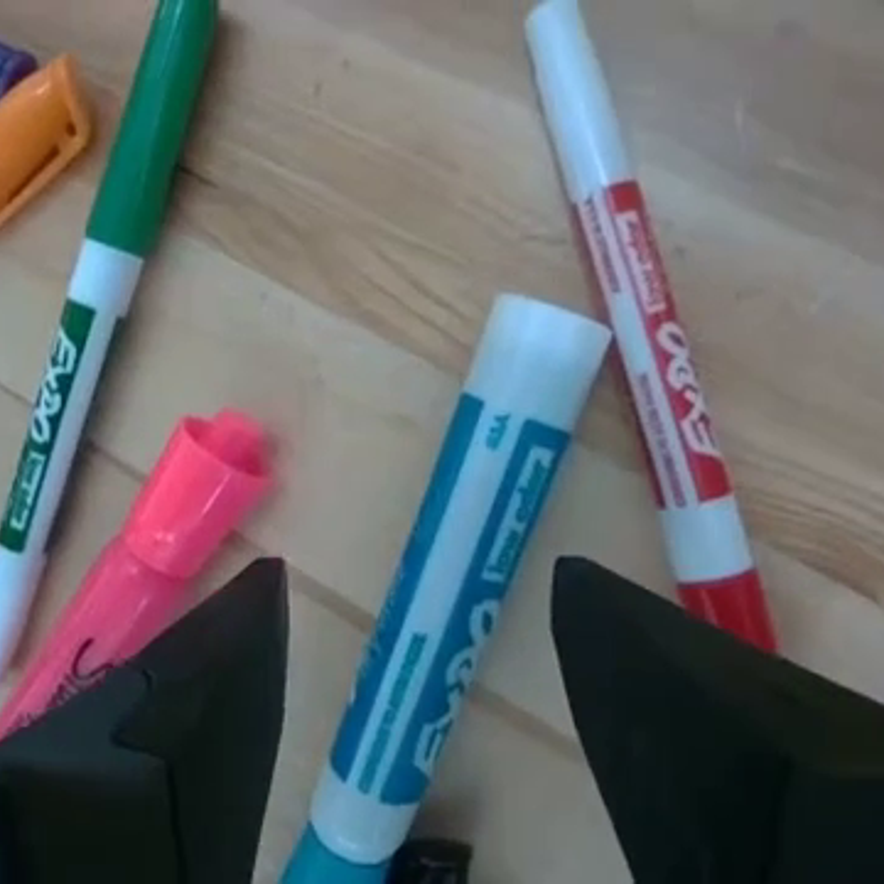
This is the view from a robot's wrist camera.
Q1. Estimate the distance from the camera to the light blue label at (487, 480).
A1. The camera is 117 millimetres from the light blue label at (487, 480).

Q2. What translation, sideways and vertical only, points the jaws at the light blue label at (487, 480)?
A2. Move 11 millimetres right and 10 millimetres up to align with the light blue label at (487, 480).

